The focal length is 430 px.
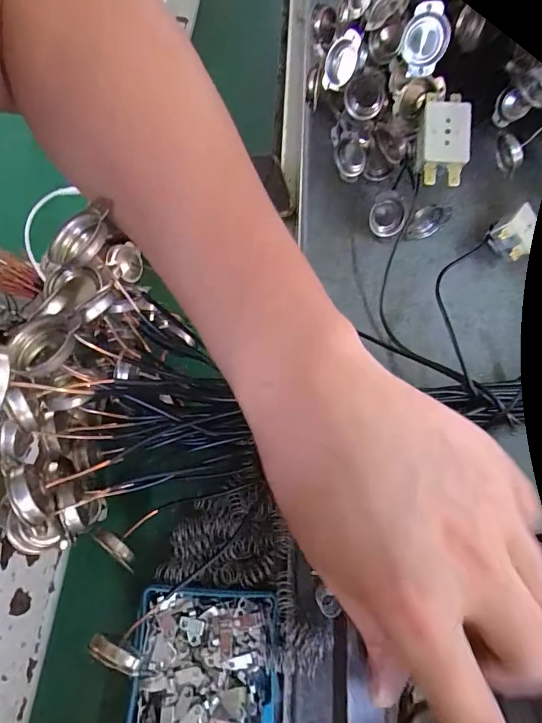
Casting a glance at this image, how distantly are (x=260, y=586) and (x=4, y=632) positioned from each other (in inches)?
5.47

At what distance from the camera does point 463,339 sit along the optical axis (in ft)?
0.983

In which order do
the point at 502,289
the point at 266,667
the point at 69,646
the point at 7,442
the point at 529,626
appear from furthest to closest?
1. the point at 502,289
2. the point at 69,646
3. the point at 266,667
4. the point at 7,442
5. the point at 529,626

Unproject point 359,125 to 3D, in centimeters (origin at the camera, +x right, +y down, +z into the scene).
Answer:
(6.7, -17.9, 32.5)

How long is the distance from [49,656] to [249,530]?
12.6 cm

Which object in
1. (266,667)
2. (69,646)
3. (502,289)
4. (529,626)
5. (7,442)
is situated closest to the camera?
(529,626)

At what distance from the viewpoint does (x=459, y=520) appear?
0.137 meters

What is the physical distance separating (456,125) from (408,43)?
74 millimetres

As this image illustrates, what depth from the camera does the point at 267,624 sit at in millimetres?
218

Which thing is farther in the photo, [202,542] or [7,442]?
[202,542]

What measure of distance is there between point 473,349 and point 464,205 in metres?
0.139

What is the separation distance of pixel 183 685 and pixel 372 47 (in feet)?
1.446

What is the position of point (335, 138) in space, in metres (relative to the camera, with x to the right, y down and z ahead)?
(0.055, -0.189, 0.362)

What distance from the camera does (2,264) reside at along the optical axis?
76.5cm

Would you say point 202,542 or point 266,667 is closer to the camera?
point 266,667

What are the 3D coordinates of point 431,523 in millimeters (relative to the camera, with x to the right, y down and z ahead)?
(51, 51, 136)

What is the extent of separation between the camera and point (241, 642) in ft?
0.710

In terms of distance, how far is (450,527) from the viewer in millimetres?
136

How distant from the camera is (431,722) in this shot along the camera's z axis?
158mm

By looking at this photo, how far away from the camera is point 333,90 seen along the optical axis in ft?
1.052

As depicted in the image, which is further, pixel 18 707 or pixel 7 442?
pixel 18 707

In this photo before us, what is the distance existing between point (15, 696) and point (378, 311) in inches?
11.89

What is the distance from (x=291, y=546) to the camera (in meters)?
0.226
